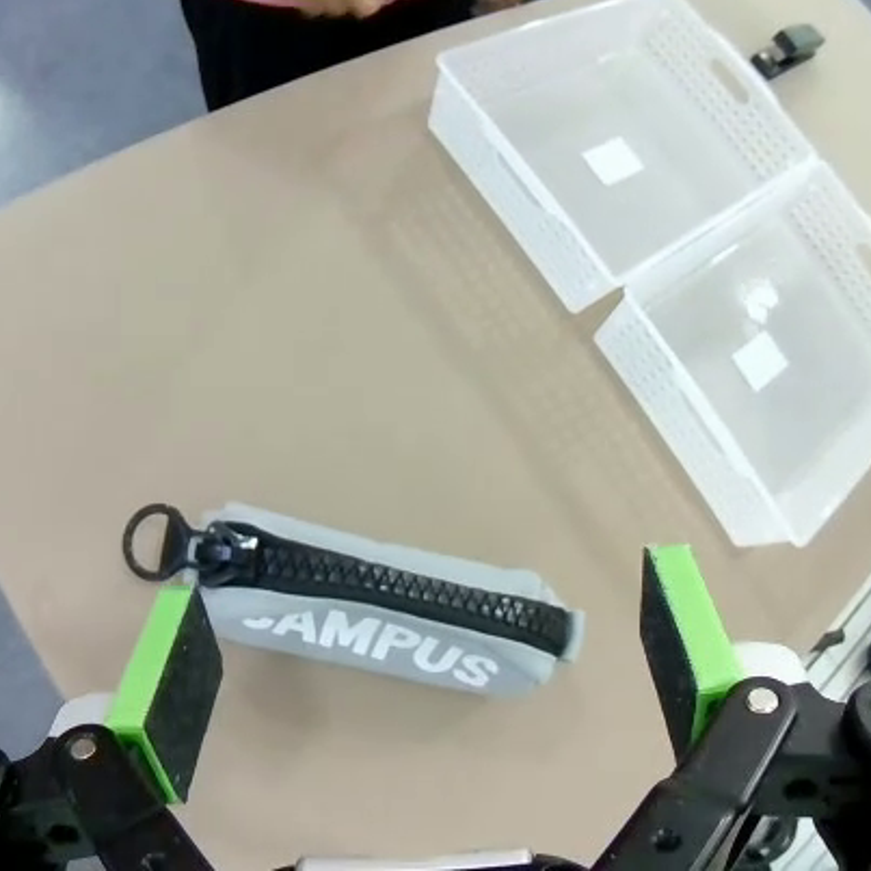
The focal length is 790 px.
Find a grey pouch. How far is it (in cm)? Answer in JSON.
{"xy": [288, 584], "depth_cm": 37.4}
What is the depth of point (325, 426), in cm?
50.3
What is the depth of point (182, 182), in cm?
54.6
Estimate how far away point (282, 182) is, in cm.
56.2
